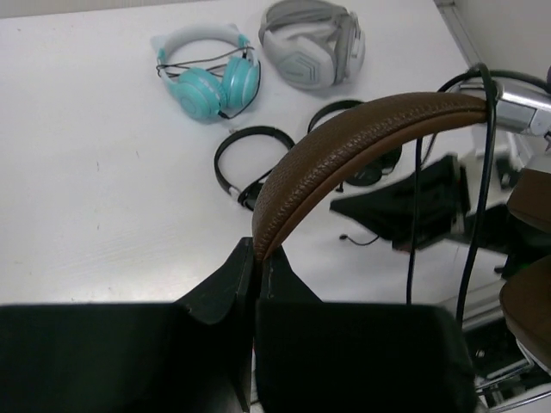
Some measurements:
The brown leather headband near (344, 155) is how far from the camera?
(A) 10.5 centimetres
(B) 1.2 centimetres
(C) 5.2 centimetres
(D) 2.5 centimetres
A

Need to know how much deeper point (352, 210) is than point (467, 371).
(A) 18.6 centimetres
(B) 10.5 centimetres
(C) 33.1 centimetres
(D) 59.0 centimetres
C

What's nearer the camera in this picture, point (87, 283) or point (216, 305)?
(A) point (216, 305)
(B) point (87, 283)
A

